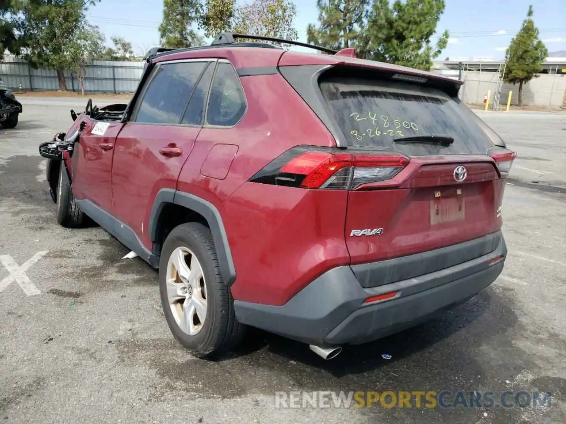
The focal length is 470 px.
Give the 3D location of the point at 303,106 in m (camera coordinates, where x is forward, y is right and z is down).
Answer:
(2.25, 0.10, -0.51)

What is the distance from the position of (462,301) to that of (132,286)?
8.40 feet

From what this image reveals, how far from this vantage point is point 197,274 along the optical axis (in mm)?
2707

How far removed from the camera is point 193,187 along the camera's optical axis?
2.63 metres

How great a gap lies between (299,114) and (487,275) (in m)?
1.48

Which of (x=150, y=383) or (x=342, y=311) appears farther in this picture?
(x=150, y=383)

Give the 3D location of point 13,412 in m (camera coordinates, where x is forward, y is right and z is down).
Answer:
(2.30, -1.33, 0.99)

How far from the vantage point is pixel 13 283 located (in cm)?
380

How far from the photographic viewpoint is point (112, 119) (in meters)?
4.24

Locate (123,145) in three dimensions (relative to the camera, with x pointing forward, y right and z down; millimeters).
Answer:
(3547, -1218, -511)

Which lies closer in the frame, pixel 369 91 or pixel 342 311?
pixel 342 311

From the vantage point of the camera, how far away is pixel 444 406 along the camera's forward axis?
249 centimetres

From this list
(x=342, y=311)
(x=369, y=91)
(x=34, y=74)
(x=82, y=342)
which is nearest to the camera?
(x=342, y=311)

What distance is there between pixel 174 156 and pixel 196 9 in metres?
40.6

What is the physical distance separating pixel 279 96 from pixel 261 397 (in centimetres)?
158

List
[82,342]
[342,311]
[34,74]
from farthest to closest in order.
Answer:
[34,74] → [82,342] → [342,311]

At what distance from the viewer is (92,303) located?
3.51 meters

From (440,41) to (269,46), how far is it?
124ft

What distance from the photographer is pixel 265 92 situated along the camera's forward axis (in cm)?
243

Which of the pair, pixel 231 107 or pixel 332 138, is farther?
pixel 231 107

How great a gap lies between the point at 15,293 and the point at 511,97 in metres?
52.2

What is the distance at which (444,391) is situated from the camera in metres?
2.61

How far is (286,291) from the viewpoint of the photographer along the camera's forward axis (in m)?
2.19
